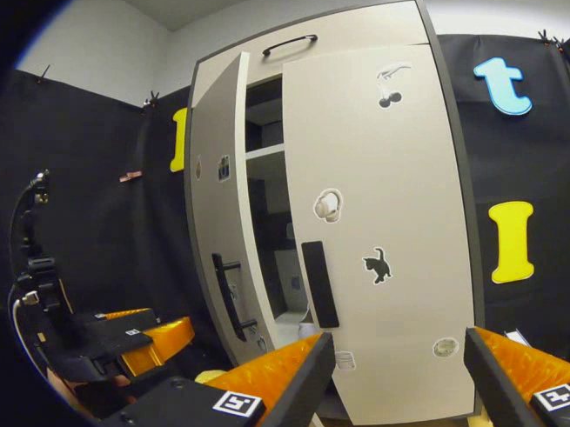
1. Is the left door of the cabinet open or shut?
Partly open
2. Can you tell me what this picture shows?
A robot or hand-held gripper with orange fingers is in front of a pale cabinet decorated with stickers, with black fabric and colorful letter shapes on either side.
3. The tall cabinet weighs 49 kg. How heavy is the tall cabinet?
49 kg
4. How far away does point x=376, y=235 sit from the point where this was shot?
Depth: 39.1 cm.
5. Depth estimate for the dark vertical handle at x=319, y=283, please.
It's roughly 41.8 cm from the lens.
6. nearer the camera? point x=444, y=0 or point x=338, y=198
Going with point x=338, y=198.
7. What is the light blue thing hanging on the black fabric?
It is a letter "t" shape.
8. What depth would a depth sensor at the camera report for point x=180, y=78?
131.4 cm, roughly.
